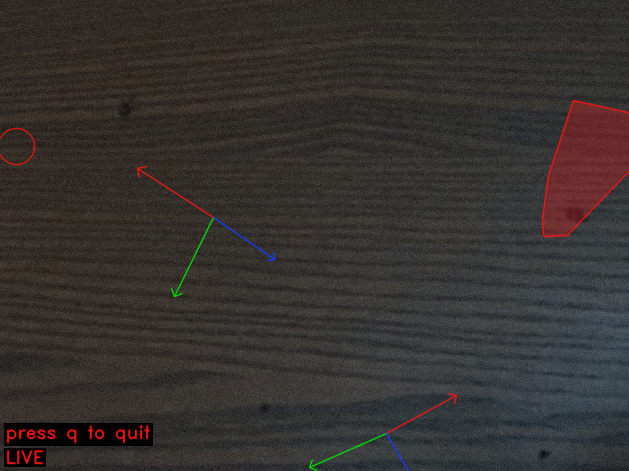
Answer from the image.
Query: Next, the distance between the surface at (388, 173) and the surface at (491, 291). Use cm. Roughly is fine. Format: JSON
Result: {"answer_cm": 6}
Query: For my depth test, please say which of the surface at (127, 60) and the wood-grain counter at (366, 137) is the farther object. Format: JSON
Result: {"answer": "surface at (127, 60)"}
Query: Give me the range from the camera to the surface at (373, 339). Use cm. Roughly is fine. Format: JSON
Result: {"answer_cm": 27}
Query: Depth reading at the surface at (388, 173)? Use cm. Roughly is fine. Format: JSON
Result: {"answer_cm": 28}
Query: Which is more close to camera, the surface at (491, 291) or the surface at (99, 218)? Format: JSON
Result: {"answer": "surface at (491, 291)"}
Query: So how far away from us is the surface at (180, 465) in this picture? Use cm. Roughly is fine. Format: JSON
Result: {"answer_cm": 28}
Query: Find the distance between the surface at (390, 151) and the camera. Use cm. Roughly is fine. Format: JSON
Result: {"answer_cm": 28}
